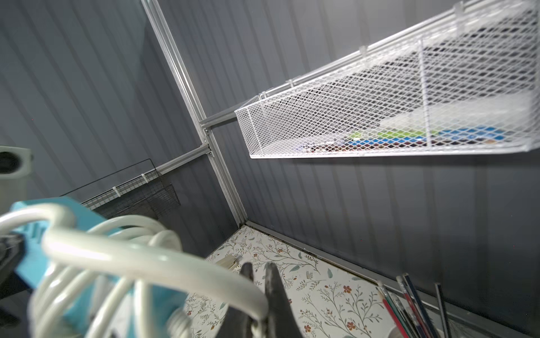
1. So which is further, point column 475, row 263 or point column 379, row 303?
point column 379, row 303
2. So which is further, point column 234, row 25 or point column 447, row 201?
point column 234, row 25
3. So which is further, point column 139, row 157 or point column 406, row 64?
point column 139, row 157
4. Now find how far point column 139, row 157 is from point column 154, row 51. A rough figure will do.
around 15 inches
